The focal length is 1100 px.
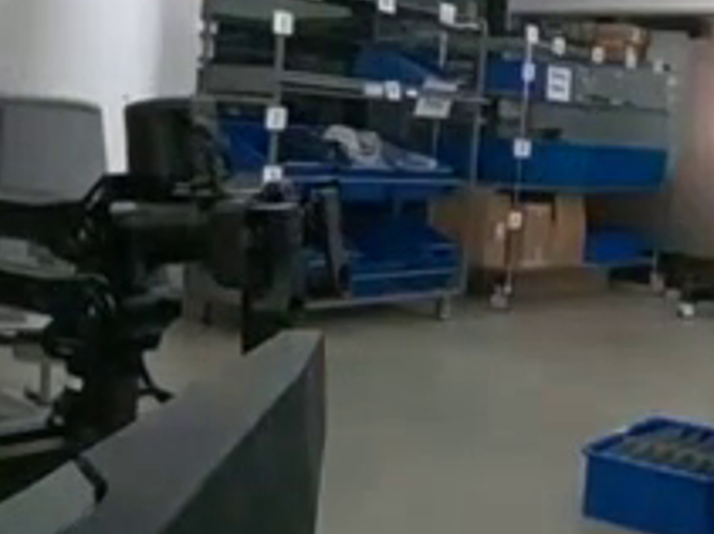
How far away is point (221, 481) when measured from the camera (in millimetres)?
79

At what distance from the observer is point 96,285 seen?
910 mm

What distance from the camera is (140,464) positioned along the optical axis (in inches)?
3.06

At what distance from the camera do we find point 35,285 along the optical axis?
3.021ft

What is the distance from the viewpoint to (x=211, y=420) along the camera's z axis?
86mm
